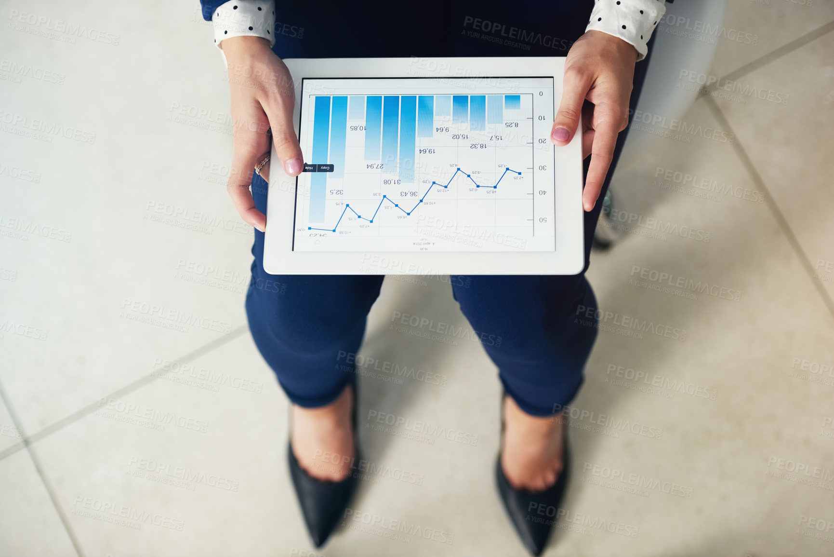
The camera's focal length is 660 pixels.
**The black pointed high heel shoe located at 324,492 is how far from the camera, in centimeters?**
roughly 76.0 centimeters

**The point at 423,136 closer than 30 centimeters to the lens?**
no

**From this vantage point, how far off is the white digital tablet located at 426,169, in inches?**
roughly 20.2 inches

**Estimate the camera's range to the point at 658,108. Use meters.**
roughly 0.571 meters

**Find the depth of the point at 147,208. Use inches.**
roughly 34.8 inches

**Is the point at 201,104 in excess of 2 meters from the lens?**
no

